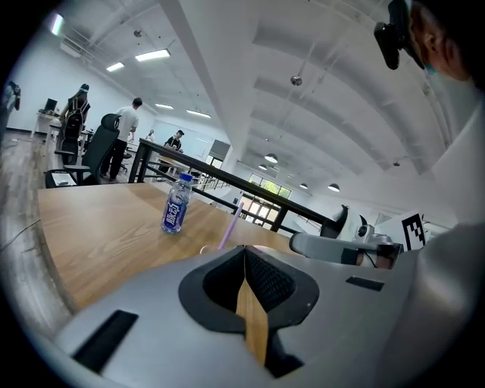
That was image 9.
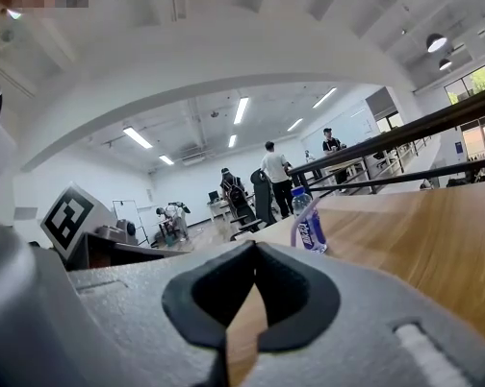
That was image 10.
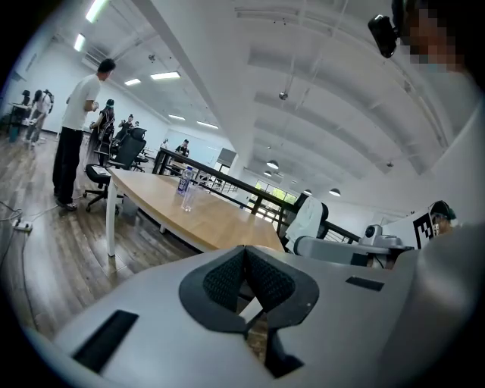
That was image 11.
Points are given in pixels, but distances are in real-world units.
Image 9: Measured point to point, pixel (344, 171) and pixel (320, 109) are 3.69 m apart.
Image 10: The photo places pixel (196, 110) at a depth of 3.65 m.
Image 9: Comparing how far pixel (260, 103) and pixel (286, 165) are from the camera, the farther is pixel (286, 165).
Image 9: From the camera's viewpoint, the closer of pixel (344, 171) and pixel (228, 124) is pixel (228, 124).
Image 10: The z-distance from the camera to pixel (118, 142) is 3.23 m.
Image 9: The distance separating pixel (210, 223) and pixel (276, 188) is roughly 6.92 m.
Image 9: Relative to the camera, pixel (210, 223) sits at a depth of 0.57 m.
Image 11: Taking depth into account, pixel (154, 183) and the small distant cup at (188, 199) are 0.40 m apart.
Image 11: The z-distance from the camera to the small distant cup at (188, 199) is 0.60 m.
